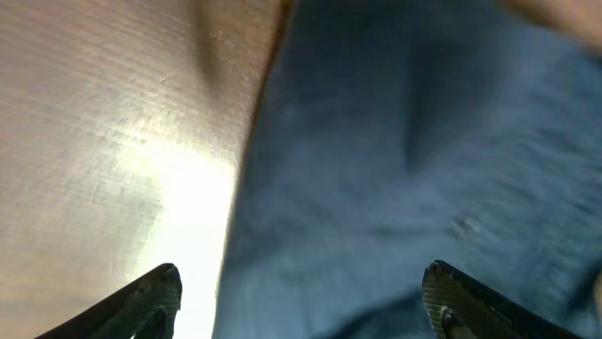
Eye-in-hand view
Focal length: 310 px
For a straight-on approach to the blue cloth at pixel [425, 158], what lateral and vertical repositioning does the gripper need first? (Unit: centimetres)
right: 7.2, up: 0.0
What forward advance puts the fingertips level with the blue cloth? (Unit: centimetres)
9.2
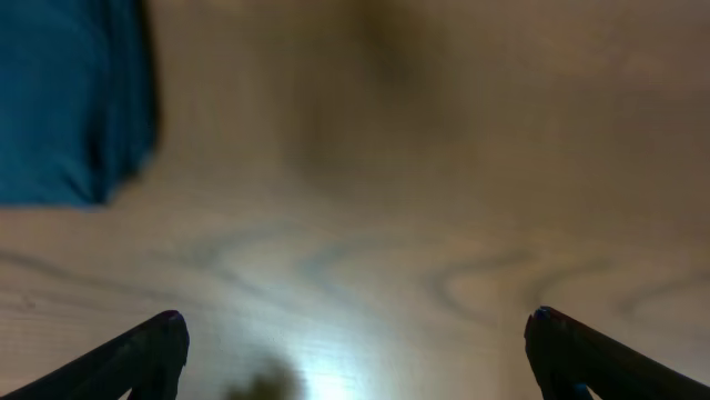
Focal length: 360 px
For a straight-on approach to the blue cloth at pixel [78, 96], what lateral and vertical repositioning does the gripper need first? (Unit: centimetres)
left: 20.9, up: 2.5
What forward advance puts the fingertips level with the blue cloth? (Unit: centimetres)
20.2
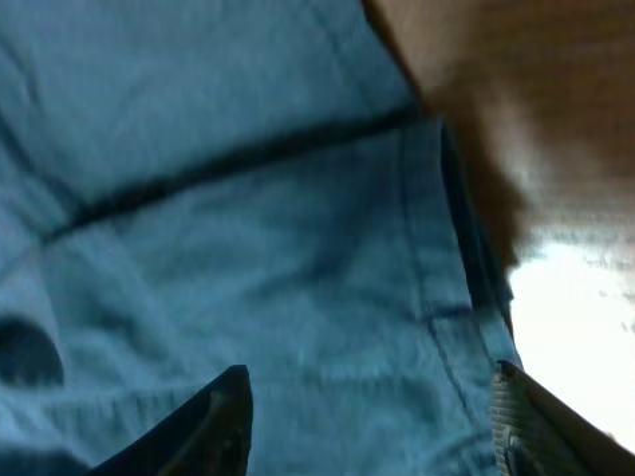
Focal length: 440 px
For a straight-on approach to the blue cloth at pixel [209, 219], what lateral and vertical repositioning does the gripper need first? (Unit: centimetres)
left: 5.2, up: 1.9
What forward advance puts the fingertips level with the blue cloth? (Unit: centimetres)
5.8
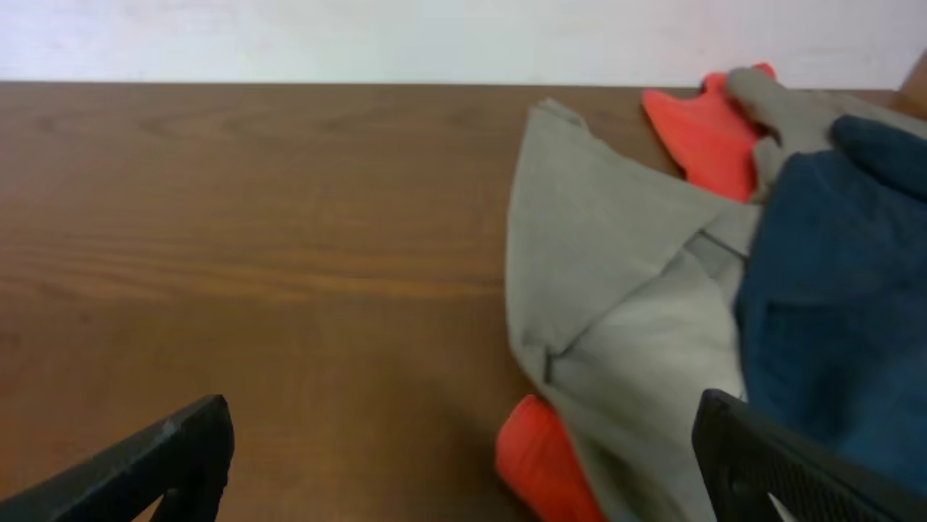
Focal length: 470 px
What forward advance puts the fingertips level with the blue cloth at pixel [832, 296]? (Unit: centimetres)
18.2
